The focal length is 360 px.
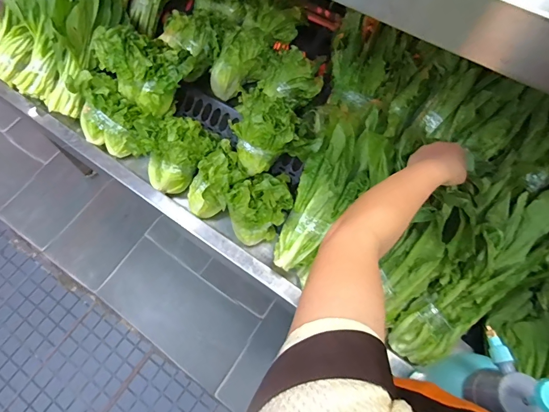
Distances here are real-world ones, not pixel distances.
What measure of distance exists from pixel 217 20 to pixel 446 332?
87.1 cm

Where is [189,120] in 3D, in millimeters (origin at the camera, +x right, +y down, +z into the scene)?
(-186, -186, 773)

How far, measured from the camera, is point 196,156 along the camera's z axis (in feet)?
2.517

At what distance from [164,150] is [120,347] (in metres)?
0.942

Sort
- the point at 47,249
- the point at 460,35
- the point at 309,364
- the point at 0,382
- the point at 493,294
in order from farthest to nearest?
the point at 47,249 > the point at 0,382 > the point at 493,294 > the point at 460,35 > the point at 309,364

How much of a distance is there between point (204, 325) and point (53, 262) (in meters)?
0.703

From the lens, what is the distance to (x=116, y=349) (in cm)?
132.3

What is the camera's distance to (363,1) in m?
0.391

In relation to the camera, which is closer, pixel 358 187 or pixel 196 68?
pixel 358 187

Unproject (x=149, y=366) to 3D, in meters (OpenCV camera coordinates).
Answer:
(-0.462, 0.594, 1.302)

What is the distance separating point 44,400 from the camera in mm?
1263

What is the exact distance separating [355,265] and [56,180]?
1683 millimetres

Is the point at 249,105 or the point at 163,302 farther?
the point at 163,302

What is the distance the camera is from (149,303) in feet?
4.632

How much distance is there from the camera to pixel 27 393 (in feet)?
4.170

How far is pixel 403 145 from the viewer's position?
0.702 metres

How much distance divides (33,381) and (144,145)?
1.137 meters

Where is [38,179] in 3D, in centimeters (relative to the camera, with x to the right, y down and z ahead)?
(-108.8, -12.3, 159.8)

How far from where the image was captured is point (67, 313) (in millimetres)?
1377

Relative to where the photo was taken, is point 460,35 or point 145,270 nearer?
point 460,35

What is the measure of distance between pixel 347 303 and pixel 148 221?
139.3cm

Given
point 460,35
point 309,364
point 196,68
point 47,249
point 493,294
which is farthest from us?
point 47,249

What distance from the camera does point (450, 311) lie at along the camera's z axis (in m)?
0.643
